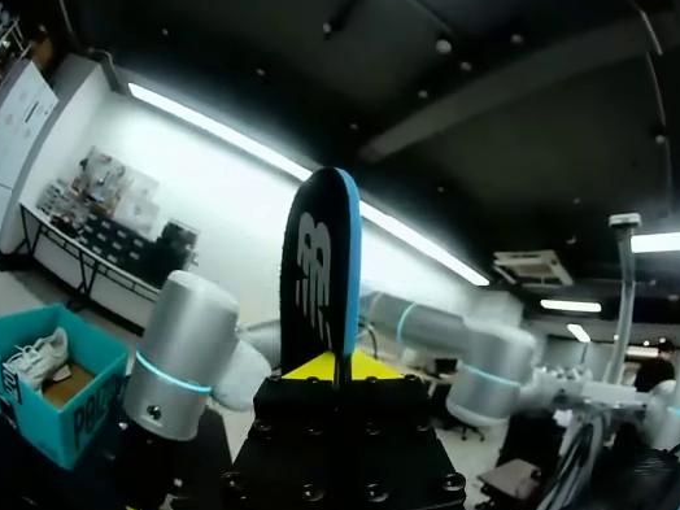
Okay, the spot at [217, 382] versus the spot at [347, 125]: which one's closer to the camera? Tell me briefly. The spot at [217, 382] is closer.
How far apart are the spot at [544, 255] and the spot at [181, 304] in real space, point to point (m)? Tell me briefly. Around 3.67 meters, point to point.
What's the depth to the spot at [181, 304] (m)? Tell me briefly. It's about 0.24 meters away.
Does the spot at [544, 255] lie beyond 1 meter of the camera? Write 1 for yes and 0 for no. 1
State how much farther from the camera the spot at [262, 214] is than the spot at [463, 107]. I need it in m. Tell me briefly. 1.34 meters farther.
